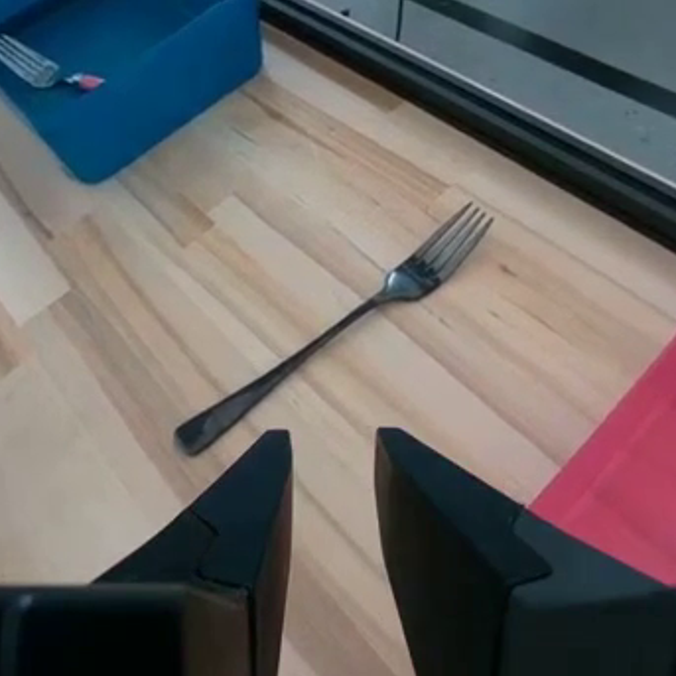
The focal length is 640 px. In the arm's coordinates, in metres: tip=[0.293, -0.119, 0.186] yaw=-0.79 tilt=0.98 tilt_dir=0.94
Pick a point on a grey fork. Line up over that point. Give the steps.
Grey fork: pixel (334, 328)
Where the gripper would land: (413, 643)
Offset right in the image ≈ -0.024 m
Offset up in the image ≈ 0.158 m
Image right, in the arm's axes = (cos(yaw), sin(yaw)) = (cos(-0.79), sin(-0.79)) = (0.704, -0.710)
Image up, in the arm's axes = (-sin(yaw), cos(yaw)) = (0.710, 0.704)
Move = offset right * image right + offset up * image up = -0.024 * (0.704, -0.710) + 0.158 * (0.710, 0.704) = (0.095, 0.128) m
Goal = tip + move = (0.293, -0.119) + (0.095, 0.128) = (0.388, 0.009) m
Length of the move = sqrt(0.095^2 + 0.128^2) = 0.159 m
Lined up before moving (within 0.02 m)? 0.159 >= 0.02, so no
